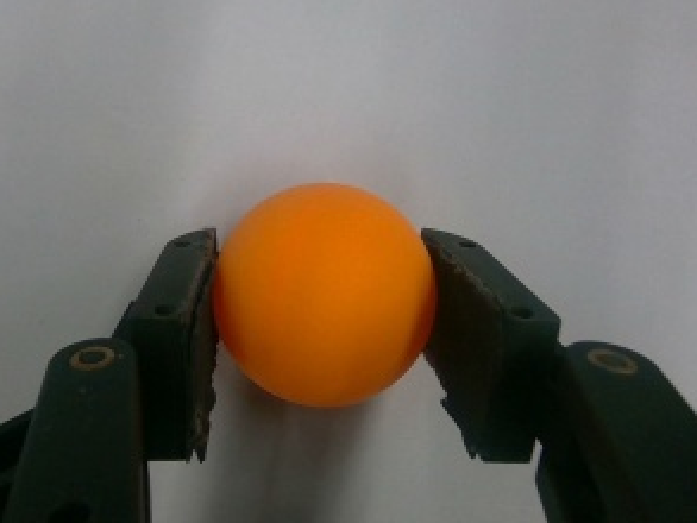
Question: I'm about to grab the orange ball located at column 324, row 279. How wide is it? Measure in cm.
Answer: That'd be about 3.4 cm.

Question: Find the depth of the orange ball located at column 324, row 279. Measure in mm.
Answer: The depth is 70 mm.

